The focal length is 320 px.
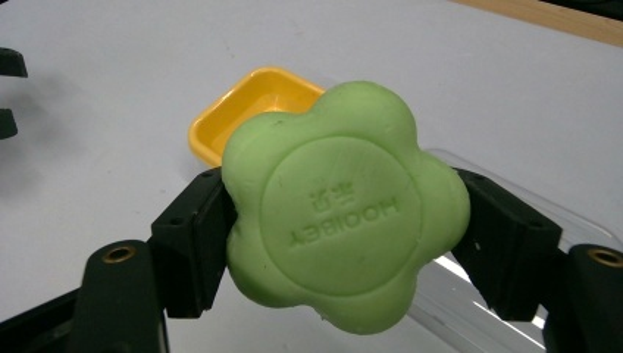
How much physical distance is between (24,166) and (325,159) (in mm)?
305

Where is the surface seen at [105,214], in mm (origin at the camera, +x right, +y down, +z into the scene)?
(-150, 28, 231)

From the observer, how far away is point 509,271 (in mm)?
70

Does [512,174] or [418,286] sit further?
[512,174]

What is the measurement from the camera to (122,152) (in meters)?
0.261

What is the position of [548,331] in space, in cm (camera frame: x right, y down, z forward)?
(5.0, 3.2, 6.6)

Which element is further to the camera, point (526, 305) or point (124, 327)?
point (526, 305)

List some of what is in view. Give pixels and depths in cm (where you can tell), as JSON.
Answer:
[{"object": "green flower-shaped soap", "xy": [343, 205], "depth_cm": 7.2}, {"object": "clear plastic lid", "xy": [470, 287]}, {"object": "dish", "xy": [246, 111]}]

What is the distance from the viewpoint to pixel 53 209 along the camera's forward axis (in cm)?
23.6

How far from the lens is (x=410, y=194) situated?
73mm

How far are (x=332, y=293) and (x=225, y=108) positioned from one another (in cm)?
19.1

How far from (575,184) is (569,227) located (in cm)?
3.5

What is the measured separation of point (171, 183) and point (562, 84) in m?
0.323

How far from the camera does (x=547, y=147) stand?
23.0cm

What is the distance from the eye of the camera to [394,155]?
72mm

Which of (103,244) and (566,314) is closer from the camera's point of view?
(566,314)

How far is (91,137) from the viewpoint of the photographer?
272 millimetres

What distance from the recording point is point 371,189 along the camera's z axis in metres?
0.071
